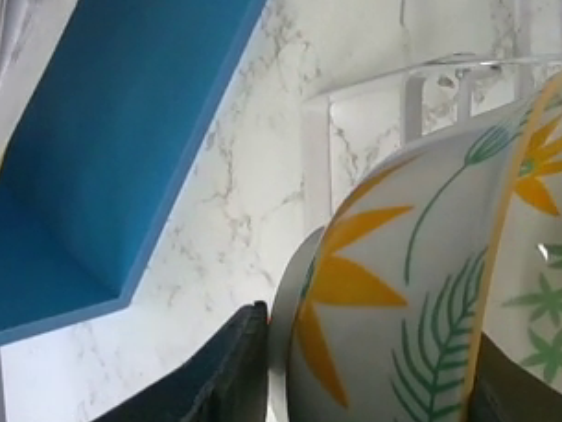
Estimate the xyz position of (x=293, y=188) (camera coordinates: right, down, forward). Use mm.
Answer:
(8, -12, 406)

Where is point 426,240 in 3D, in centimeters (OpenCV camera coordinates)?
(2.3, 0.5, 11.0)

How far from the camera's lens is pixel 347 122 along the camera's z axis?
38.2cm

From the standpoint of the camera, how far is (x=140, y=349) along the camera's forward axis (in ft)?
1.610

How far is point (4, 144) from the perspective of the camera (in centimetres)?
31.4

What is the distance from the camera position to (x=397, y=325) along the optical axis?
108 mm

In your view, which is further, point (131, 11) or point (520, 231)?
point (131, 11)

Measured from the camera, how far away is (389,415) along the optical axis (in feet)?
0.344

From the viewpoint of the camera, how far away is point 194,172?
44.6 centimetres

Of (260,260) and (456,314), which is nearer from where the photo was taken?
(456,314)

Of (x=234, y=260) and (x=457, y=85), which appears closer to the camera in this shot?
(x=457, y=85)

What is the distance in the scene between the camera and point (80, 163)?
482 mm

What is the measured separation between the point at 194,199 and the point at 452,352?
1.175 feet

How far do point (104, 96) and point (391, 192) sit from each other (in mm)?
368

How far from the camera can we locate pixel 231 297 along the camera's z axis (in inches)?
17.36

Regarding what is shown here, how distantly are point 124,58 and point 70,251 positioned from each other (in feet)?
0.443

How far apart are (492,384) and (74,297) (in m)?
0.400
